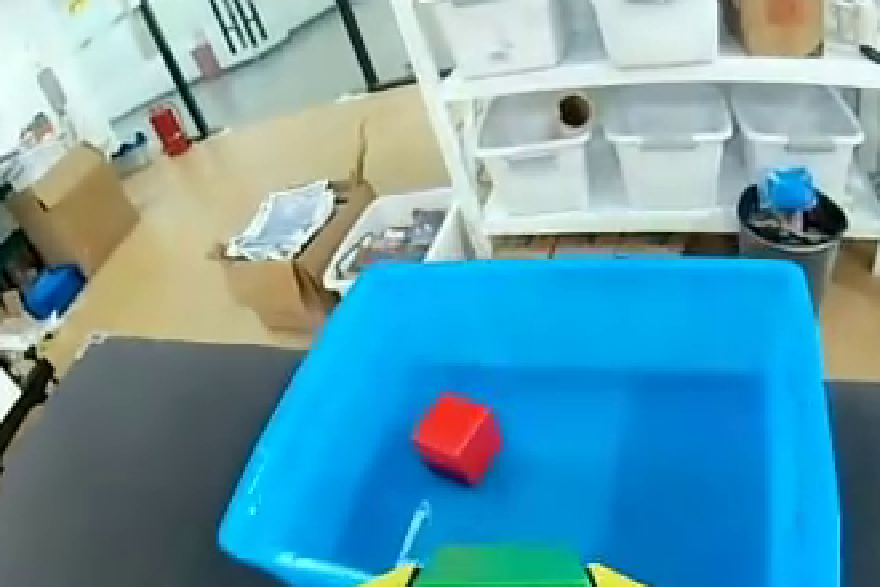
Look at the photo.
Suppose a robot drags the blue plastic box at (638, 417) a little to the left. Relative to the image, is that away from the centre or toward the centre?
Toward the centre.
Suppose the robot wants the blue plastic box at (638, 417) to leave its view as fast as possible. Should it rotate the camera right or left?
Left.
